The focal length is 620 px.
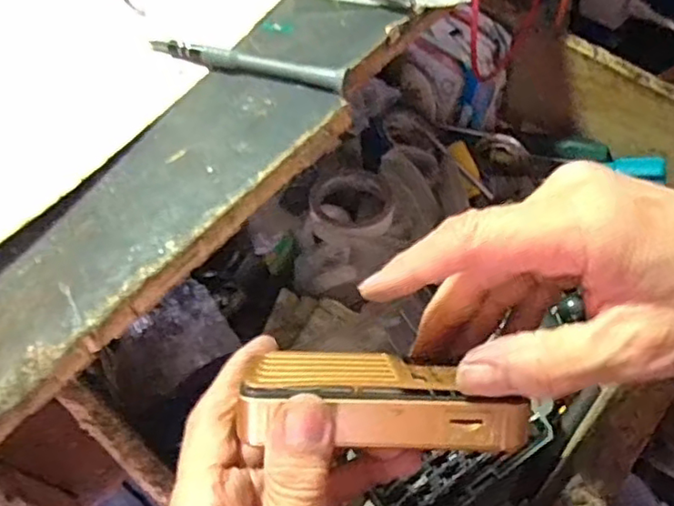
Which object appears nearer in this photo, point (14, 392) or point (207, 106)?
point (14, 392)

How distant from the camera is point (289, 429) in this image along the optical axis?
0.218 metres

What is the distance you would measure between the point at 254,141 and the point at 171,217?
5.4 cm

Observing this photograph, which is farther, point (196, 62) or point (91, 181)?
point (196, 62)

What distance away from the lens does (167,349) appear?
1.189ft

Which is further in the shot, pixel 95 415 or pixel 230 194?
pixel 95 415

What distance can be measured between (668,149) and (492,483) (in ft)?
0.870

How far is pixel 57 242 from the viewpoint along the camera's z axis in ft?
0.875

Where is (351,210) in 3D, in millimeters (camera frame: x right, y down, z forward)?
(11, -32, 468)

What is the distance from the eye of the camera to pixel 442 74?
488 millimetres

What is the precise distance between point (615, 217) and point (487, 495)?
0.190 metres

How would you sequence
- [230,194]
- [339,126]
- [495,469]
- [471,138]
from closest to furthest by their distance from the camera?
[230,194]
[339,126]
[495,469]
[471,138]

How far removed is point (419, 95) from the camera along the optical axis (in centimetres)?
49.7

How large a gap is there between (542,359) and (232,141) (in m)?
0.168

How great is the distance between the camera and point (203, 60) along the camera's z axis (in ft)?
1.041

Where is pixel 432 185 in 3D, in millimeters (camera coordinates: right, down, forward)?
(70, -50, 456)

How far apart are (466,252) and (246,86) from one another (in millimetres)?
148

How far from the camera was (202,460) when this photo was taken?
240 mm

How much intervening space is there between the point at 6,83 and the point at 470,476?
0.318m

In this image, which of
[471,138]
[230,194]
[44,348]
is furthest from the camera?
[471,138]

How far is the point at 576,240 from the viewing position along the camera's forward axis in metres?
0.209

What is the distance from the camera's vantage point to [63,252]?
26.4 centimetres

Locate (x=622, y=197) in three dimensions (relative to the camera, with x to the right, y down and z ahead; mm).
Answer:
(95, -19, 208)
